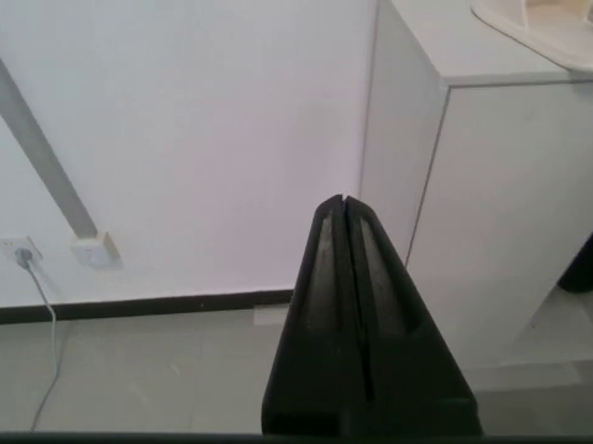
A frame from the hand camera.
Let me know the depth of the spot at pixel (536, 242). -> around 0.511 metres
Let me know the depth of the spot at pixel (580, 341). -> around 0.831 metres
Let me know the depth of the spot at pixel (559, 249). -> around 0.531 metres
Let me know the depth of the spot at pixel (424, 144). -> around 0.403 metres
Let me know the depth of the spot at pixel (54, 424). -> around 0.879 metres
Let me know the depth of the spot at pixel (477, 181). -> around 0.419 metres
